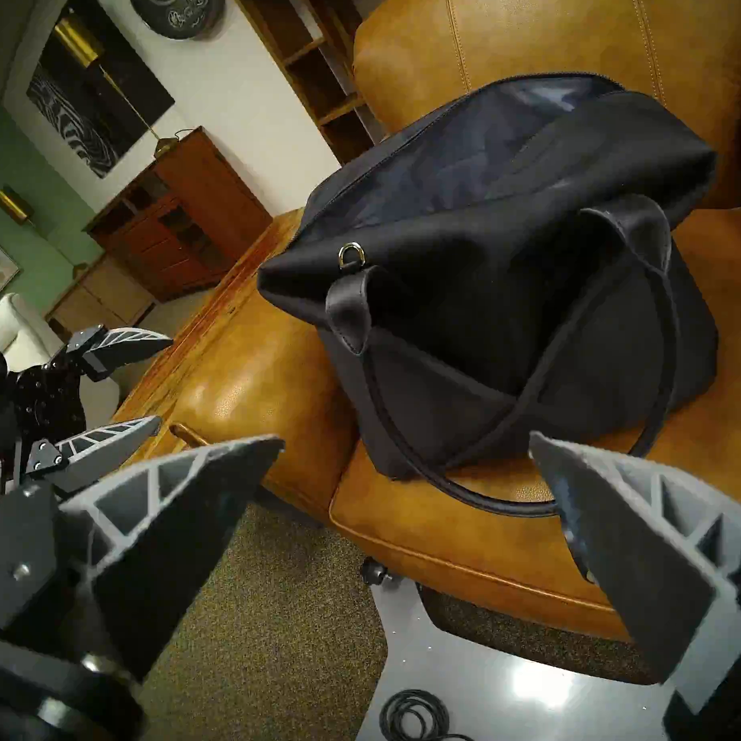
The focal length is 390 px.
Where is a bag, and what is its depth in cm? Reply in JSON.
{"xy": [487, 273], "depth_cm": 25.0}
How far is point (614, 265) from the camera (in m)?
0.247
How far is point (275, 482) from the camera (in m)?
0.477
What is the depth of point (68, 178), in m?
3.212
